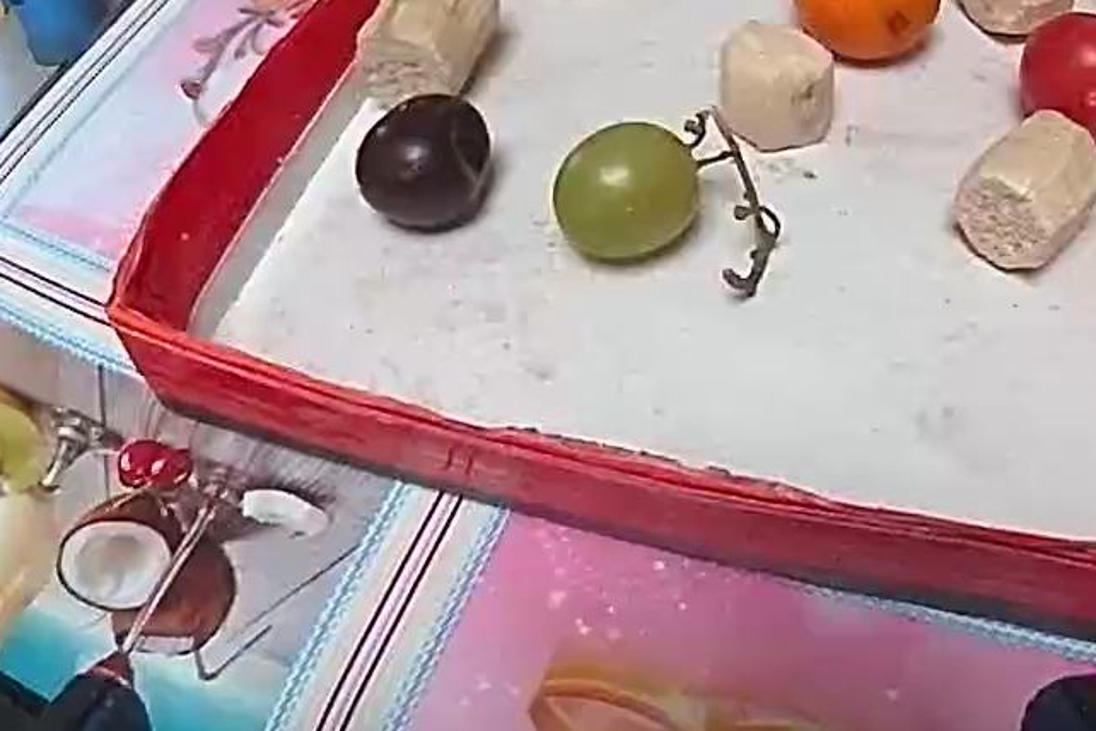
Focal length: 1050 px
If the gripper fingers can only open to 50 millimeters, is the dark round fruit at (429, 147) narrow enough to fit between them? Write 1 for yes and 0 for no. Answer: 1
For the dark round fruit at (429, 147), the stationary target, which direction must the red tomato at (1084, 64) be moved horizontally in the image? Answer: left
The red tomato at (1084, 64) is fixed in place; which horizontal direction should the red-rimmed tray at (250, 233) be shifted to reach it? Answer: right
